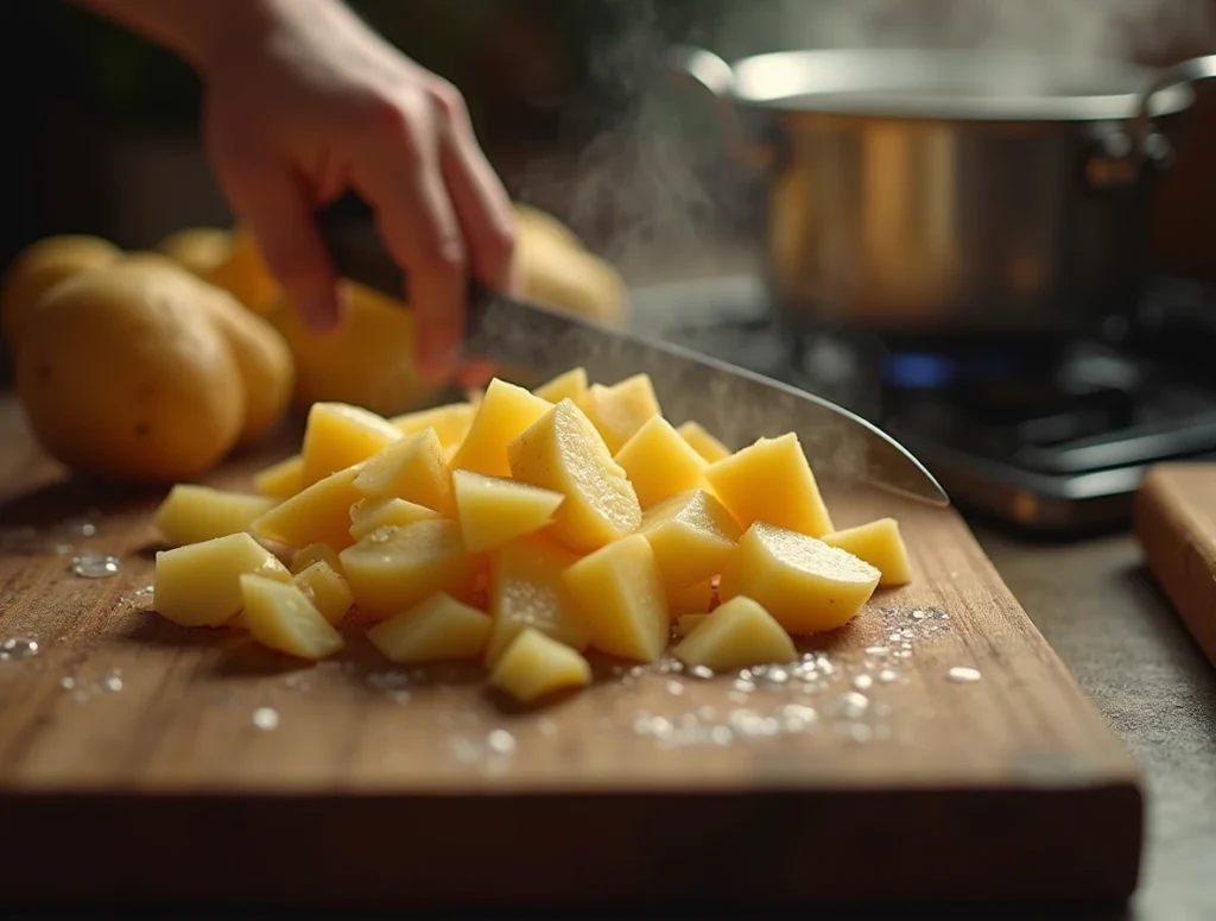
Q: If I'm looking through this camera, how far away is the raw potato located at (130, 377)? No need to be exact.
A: About 74 centimeters.
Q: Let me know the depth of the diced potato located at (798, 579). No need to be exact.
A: About 61 centimeters.
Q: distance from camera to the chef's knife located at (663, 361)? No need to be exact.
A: About 75 centimeters.
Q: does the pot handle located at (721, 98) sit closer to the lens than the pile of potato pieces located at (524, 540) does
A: No.
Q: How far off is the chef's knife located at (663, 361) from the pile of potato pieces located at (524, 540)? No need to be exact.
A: About 15 centimeters.
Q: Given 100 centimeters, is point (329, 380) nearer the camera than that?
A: Yes.
